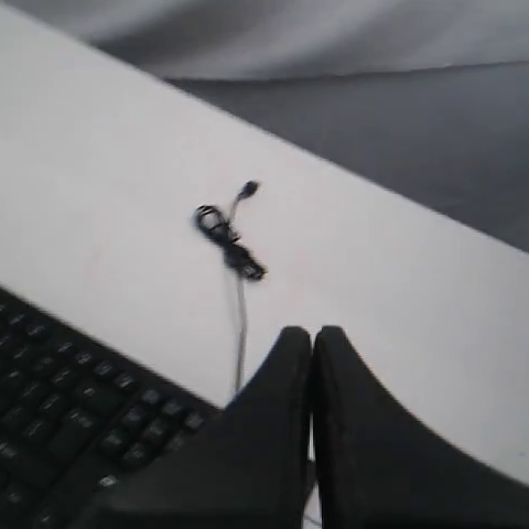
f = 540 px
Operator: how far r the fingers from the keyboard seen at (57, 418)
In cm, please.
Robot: About 31.6 centimetres
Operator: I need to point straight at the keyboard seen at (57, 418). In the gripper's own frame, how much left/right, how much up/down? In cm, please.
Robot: Left: 16.6 centimetres, down: 16.9 centimetres
